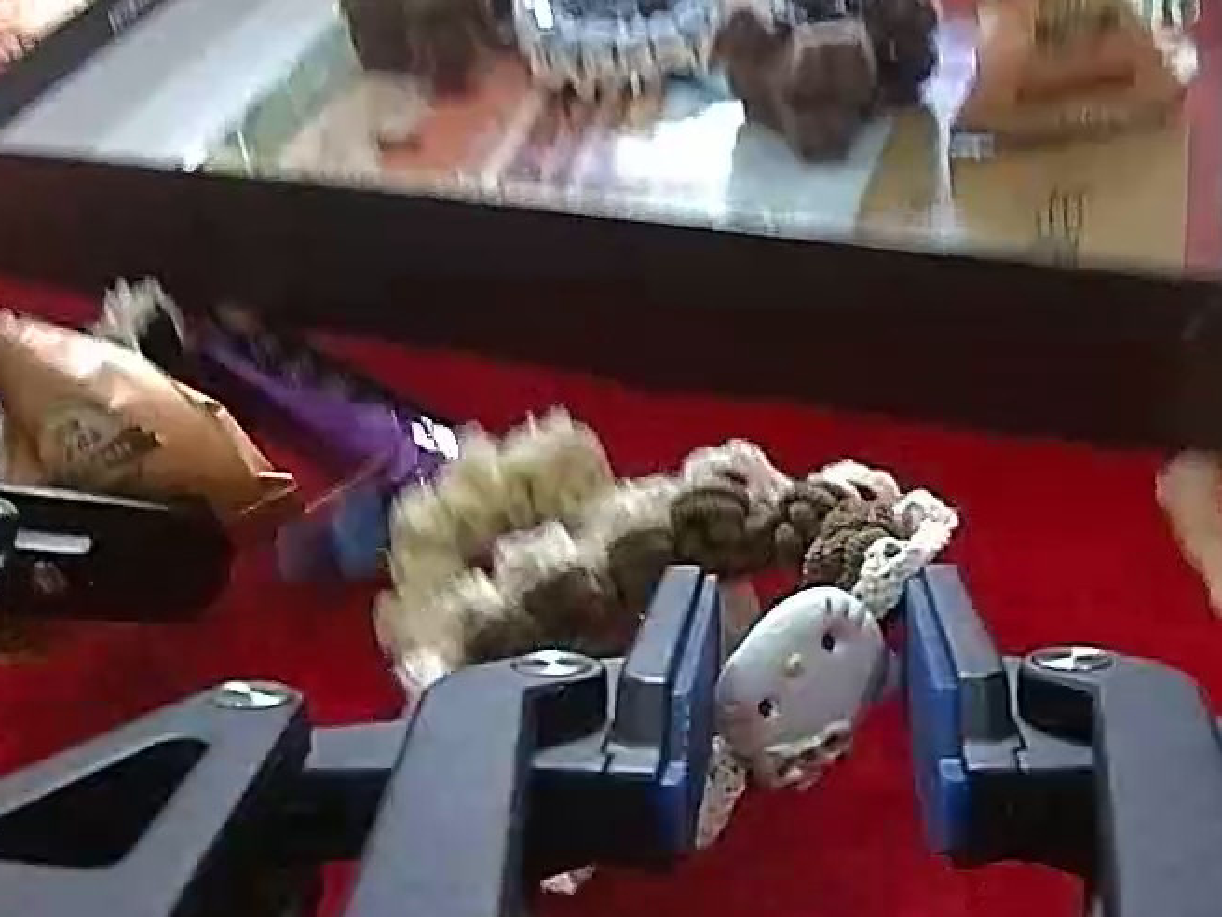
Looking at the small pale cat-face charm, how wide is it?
1.9 cm
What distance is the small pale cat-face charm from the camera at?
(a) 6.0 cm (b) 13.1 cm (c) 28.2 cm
b
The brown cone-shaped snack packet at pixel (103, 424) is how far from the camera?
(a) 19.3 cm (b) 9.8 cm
a
